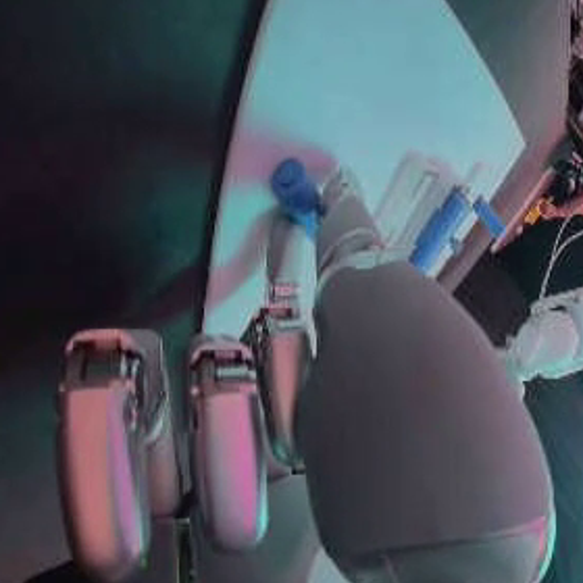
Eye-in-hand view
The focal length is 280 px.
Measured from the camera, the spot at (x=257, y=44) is seven centimetres away.
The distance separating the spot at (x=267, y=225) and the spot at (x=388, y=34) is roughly eight centimetres.
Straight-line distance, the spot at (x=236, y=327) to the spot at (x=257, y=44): eleven centimetres.
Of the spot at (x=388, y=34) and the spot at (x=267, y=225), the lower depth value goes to the spot at (x=388, y=34).
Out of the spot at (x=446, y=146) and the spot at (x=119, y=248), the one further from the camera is the spot at (x=446, y=146).
